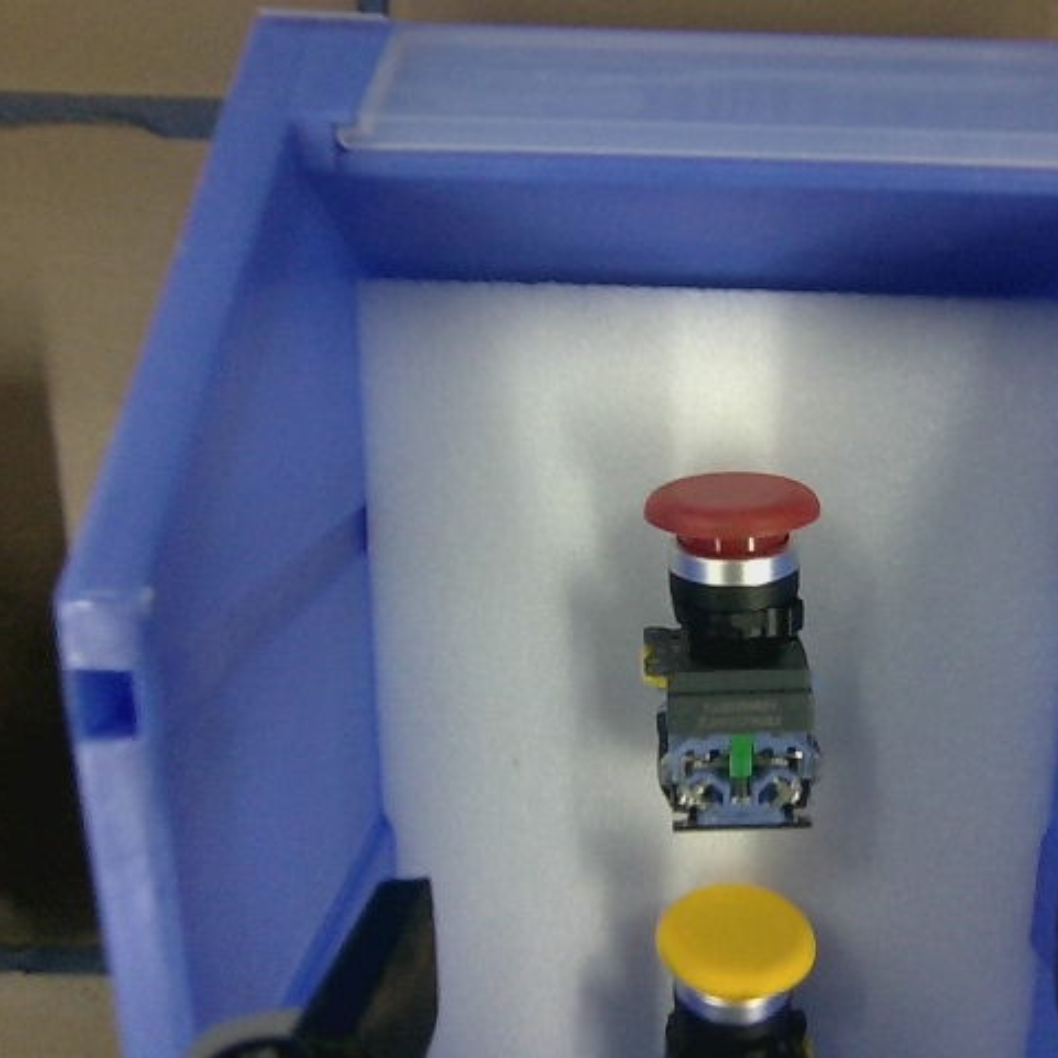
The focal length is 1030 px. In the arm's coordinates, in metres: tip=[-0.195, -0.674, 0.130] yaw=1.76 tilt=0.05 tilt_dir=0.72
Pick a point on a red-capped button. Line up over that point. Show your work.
Red-capped button: at (737, 512)
Where the gripper would land: (713, 750)
Gap right in the image ~ 0.005 m
Gap up in the image ~ 0.052 m
Image right, in the arm's axes = (cos(yaw), sin(yaw)) = (cos(1.76), sin(1.76)) = (-0.188, 0.982)
Image up, in the arm's axes = (-sin(yaw), cos(yaw)) = (-0.982, -0.188)
Move = gap right * image right + gap up * image up = 0.005 * (-0.188, 0.982) + 0.052 * (-0.982, -0.188) = (-0.052, -0.005) m
Goal = tip + move = (-0.195, -0.674) + (-0.052, -0.005) = (-0.247, -0.679) m
Length of the move = sqrt((-0.052)**2 + (-0.005)**2) = 0.052 m
Already lined up (within 0.02 m)? 0.052 >= 0.02, so no
